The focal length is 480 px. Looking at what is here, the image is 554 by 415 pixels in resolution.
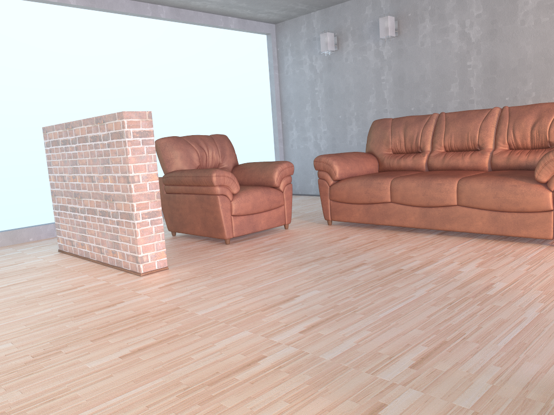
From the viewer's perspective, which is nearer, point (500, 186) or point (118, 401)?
point (118, 401)

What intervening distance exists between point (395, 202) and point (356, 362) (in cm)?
235

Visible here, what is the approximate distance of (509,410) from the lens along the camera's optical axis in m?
1.37

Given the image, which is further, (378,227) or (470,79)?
(470,79)

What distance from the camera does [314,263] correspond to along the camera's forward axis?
3.14 meters

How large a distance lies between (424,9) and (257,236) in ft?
10.6

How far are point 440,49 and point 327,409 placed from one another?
4732 millimetres

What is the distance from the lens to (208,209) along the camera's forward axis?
392 centimetres

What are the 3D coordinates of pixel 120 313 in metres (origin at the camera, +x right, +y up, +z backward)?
(-0.79, -0.54, -2.42)

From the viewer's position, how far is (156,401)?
155 cm

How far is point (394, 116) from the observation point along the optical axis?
18.8ft

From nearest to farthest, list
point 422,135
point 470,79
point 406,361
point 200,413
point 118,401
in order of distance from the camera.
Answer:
point 200,413 → point 118,401 → point 406,361 → point 422,135 → point 470,79

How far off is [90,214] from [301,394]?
100 inches

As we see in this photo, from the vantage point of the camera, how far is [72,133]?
11.7 feet

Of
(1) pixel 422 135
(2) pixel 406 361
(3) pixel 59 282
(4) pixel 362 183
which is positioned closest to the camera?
(2) pixel 406 361

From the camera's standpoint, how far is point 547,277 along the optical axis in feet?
8.27

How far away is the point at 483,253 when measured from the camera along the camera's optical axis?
309 cm

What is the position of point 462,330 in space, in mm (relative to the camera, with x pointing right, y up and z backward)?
(745, -497, -1929)

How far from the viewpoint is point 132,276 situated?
3.12 metres

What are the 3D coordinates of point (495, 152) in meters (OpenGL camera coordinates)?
(1.77, 0.45, -3.90)

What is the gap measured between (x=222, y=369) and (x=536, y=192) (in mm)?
2428

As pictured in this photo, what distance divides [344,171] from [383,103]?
6.19ft

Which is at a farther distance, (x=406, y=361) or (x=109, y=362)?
(x=109, y=362)
